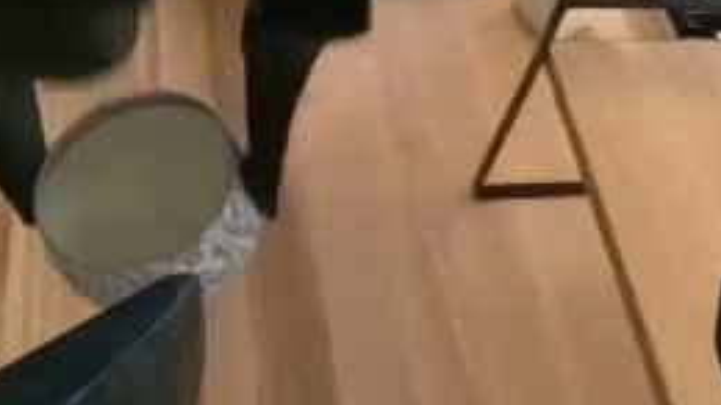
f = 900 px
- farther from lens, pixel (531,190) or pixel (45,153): Pixel (531,190)
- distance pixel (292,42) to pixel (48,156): 0.083 meters
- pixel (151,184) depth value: 0.253 meters
